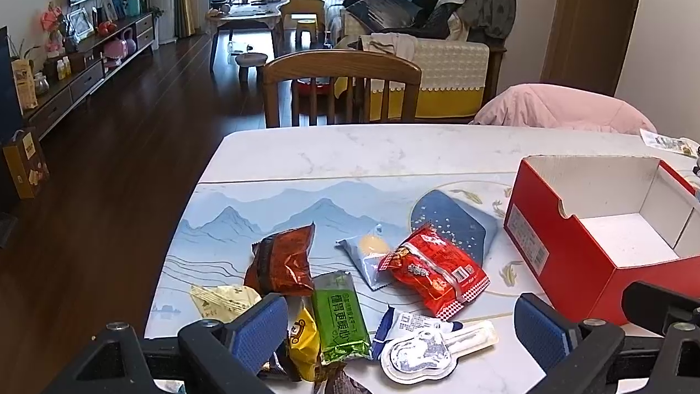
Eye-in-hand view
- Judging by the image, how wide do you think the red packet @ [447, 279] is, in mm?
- 99 mm
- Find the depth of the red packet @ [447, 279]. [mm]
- 432 mm
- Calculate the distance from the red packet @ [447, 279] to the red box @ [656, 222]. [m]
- 0.403 m
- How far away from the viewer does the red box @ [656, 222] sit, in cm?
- 58.8 cm
